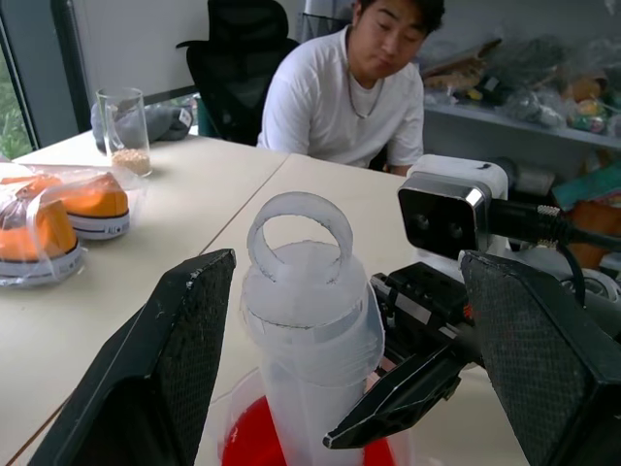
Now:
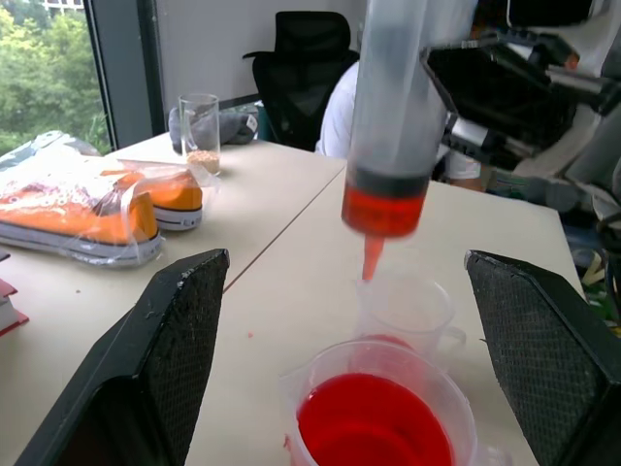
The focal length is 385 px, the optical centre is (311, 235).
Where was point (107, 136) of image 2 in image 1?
[25, 135]
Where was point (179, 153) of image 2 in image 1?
[104, 153]
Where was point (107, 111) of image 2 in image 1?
[23, 107]
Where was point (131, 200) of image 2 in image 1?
[38, 210]
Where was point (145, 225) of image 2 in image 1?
[58, 237]
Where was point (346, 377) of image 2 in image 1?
hidden
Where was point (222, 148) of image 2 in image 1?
[153, 145]
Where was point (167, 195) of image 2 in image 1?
[85, 202]
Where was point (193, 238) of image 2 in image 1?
[121, 246]
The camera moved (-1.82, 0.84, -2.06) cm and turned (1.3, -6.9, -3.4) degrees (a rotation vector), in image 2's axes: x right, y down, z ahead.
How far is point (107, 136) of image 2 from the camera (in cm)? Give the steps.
Same point in image 1: (25, 135)
Lens distortion: small
With the camera's turn undone = (25, 135) rotated by (-1.3, 6.9, 3.4) degrees = (98, 137)
Shift in x = 98 - 107 = -9 px, too small to triangulate
Depth by eye ~ 111.6 cm
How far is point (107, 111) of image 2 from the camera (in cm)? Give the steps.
Same point in image 1: (23, 107)
Lens distortion: small
With the camera's turn undone = (23, 107) rotated by (-1.3, 6.9, 3.4) degrees = (98, 112)
Shift in x = 98 - 107 = -9 px, too small to triangulate
Depth by eye ~ 107.5 cm
